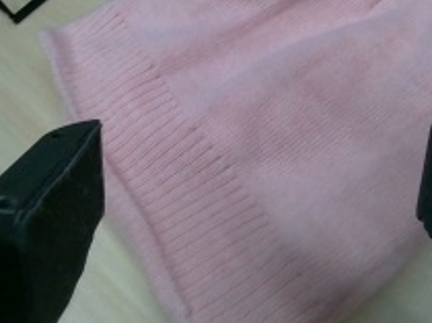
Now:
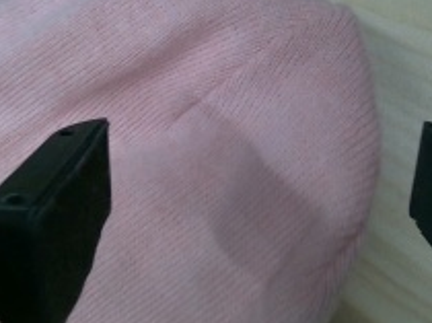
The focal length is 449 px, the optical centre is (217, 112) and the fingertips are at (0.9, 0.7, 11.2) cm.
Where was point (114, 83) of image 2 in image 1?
out of view
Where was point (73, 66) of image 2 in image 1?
out of view
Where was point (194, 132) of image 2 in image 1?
[389, 12]
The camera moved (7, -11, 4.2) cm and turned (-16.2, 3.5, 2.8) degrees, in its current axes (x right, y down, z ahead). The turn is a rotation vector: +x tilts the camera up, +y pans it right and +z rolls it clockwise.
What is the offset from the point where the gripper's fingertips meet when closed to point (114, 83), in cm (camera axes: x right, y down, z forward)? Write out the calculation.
Same point in image 1: out of view, so can't triangulate
Depth ≈ 14.1 cm
Right of the camera = (x − centre x) × depth / focal length = (114 − 217) × 14.1 / 449 = -3.2 cm
Down from the camera = (y − centre y) × depth / focal length = (83 − 112) × 14.1 / 449 = -0.9 cm
From the fingertips = (right, down, depth) − fingertips = (-3.2, -0.9, 14.1) − (0.9, 0.7, 11.2) = (-4.1, -1.6, 2.9) cm
Between the fingers? no
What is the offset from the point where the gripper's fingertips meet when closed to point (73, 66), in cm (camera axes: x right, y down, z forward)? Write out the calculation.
Same point in image 1: out of view, so can't triangulate
Depth ≈ 14.1 cm
Right of the camera = (x − centre x) × depth / focal length = (73 − 217) × 14.1 / 449 = -4.5 cm
Down from the camera = (y − centre y) × depth / focal length = (66 − 112) × 14.1 / 449 = -1.4 cm
From the fingertips = (right, down, depth) − fingertips = (-4.5, -1.4, 14.1) − (0.9, 0.7, 11.2) = (-5.4, -2.1, 2.9) cm
Between the fingers? no
